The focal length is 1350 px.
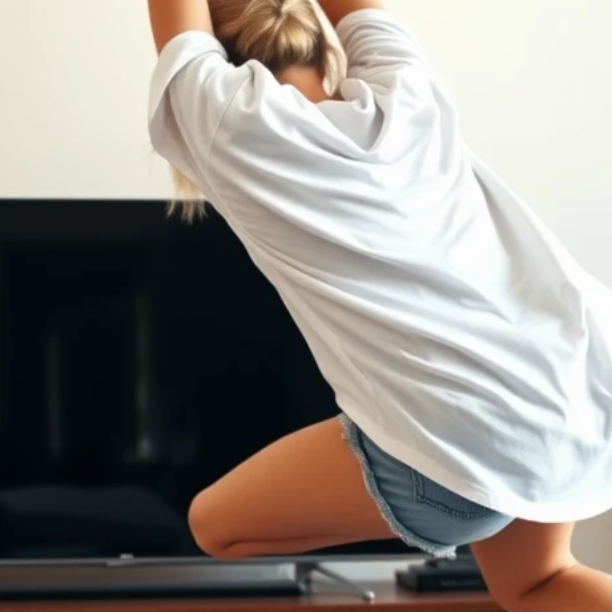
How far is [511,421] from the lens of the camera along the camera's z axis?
1440 mm

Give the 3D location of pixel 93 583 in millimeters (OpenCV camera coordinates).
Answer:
(-476, 622, 3019)

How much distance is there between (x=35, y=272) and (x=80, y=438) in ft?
1.31

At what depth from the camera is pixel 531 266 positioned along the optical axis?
5.05 ft

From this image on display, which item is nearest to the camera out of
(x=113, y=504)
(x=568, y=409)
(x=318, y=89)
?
(x=568, y=409)

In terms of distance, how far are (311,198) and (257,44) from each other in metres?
0.35

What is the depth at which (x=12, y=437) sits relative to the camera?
3.06m

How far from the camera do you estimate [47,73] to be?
3.47m

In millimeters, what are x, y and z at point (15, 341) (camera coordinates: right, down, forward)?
(-670, 81, 3093)

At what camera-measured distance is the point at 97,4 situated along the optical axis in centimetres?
349

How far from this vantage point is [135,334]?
3.12m

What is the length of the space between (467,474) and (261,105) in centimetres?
45

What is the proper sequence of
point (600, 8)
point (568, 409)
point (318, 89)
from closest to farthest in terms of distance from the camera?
point (568, 409)
point (318, 89)
point (600, 8)

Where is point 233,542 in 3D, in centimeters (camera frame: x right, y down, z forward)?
(-9, 30, 169)

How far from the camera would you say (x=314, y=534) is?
1697mm

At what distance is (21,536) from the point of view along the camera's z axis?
9.99 ft

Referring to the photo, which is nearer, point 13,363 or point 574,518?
point 574,518

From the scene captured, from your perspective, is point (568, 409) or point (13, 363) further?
point (13, 363)

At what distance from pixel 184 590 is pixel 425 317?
5.46ft

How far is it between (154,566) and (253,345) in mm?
559

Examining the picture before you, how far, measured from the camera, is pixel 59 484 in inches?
121

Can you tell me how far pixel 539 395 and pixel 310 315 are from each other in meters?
0.27
